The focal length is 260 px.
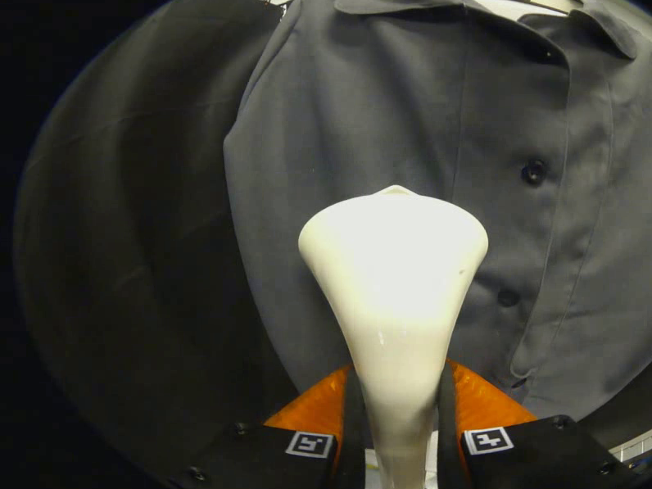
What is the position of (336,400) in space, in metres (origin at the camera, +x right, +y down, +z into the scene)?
(-0.001, 0.077, 0.096)

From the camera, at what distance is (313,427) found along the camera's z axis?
0.248 ft

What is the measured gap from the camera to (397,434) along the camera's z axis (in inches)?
3.71

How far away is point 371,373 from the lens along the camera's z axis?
4.31 inches

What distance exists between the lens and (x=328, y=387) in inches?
4.29

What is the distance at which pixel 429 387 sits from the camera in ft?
0.323

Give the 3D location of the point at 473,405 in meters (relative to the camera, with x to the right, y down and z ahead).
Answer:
(0.053, 0.075, 0.073)

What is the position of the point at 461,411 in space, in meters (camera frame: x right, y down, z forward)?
(0.046, 0.076, 0.072)

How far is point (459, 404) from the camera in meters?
0.077

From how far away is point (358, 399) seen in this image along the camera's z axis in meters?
0.095

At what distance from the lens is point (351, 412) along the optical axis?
85 mm

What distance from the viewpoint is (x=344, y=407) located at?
8.9 cm
